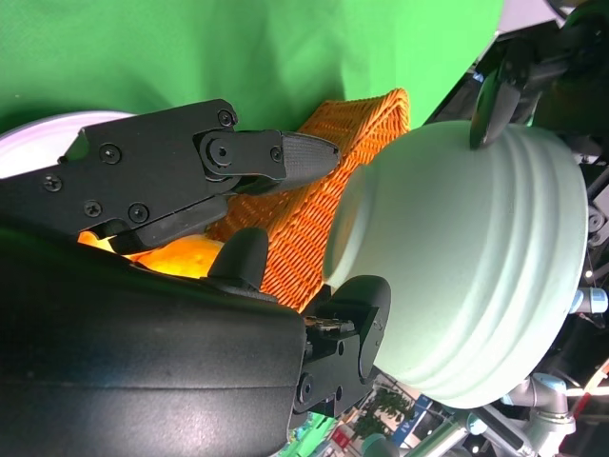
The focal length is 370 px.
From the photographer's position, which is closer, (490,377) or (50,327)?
(50,327)

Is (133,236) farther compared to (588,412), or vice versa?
(588,412)

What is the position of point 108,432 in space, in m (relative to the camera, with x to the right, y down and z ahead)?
(-0.028, 0.028, 0.050)

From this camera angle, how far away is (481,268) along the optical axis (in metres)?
0.169

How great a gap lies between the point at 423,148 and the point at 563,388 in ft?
5.428

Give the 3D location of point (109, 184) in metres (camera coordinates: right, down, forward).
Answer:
(-0.037, -0.008, 0.067)

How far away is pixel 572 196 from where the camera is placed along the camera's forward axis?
0.169 meters

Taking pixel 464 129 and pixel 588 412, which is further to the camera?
pixel 588 412

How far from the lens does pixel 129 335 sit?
52mm

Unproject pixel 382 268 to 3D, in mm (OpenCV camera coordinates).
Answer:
(39, 22, 201)

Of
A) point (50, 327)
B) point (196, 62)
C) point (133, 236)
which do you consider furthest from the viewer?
point (196, 62)

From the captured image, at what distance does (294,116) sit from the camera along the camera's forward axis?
396 millimetres

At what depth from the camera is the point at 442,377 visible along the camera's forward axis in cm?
19.7

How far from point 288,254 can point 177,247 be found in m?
0.220

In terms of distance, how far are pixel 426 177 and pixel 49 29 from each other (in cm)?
21.3

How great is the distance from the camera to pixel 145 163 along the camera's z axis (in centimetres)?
7.1

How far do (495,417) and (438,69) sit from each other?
2.315 ft

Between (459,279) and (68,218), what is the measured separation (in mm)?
160

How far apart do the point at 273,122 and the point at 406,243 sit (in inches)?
9.17

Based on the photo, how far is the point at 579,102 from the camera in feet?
0.682

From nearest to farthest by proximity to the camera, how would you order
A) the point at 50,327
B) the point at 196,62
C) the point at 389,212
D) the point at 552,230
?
the point at 50,327, the point at 552,230, the point at 389,212, the point at 196,62

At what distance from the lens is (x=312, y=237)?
0.502 m

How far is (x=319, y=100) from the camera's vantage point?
416 millimetres
